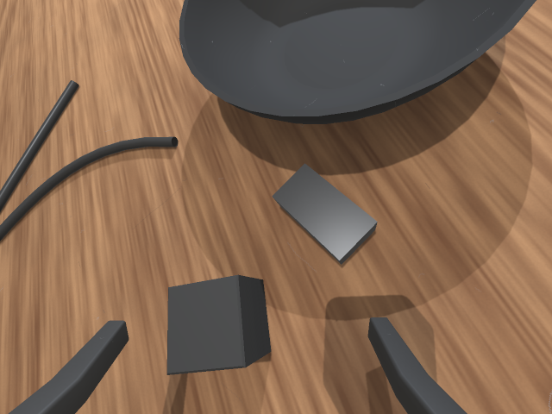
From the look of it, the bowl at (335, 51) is 15.5 centimetres from the camera.
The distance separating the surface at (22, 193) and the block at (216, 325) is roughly 21.0 centimetres.
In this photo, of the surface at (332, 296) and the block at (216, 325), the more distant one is the surface at (332, 296).
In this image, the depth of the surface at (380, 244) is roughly 11.8 centimetres.
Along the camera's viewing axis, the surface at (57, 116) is 21.8 centimetres out.
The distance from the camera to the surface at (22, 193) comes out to 20.2 centimetres.
